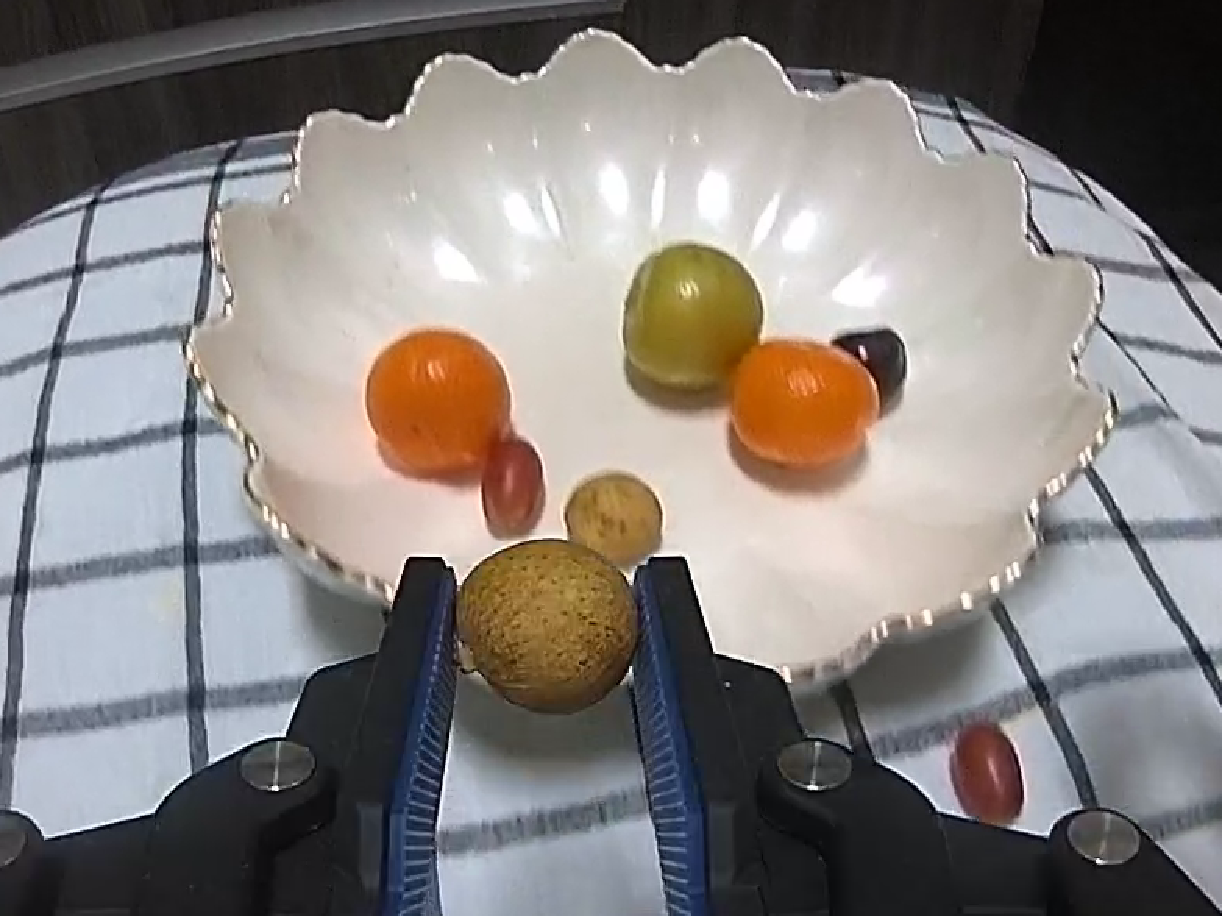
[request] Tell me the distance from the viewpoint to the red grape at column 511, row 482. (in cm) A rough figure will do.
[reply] Roughly 28cm.
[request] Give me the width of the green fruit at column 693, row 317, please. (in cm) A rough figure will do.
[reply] Roughly 4cm.
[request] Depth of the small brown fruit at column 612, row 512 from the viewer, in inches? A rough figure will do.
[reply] Roughly 10in.
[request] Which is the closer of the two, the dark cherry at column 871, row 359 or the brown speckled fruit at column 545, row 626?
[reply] The brown speckled fruit.
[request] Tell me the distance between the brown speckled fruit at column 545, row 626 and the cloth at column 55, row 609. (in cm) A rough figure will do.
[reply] Roughly 23cm.
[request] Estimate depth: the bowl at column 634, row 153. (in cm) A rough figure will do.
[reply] Roughly 39cm.
